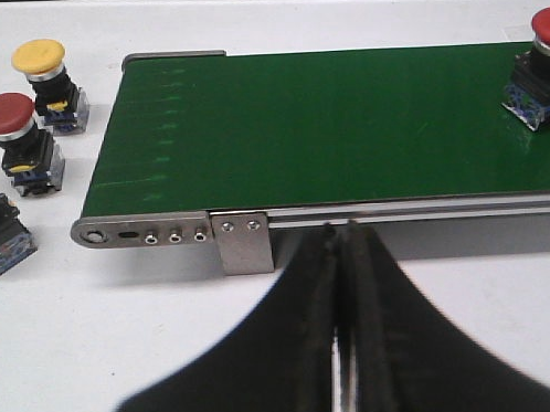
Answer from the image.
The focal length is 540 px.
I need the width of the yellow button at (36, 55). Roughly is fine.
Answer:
37mm
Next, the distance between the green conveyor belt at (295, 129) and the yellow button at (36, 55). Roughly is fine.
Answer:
210mm
